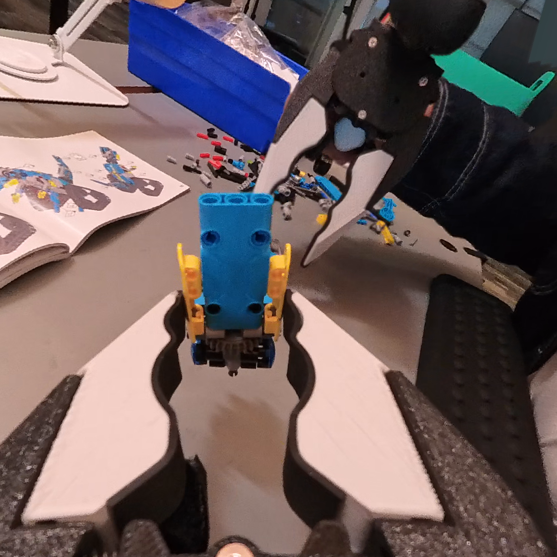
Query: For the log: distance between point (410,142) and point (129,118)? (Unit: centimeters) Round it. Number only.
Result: 36
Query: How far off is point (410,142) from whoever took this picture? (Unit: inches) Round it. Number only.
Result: 12
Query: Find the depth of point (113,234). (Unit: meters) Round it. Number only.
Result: 0.29
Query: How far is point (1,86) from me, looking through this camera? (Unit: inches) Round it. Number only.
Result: 15
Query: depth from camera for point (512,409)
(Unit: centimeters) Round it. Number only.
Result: 32
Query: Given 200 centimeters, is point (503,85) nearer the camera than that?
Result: Yep.
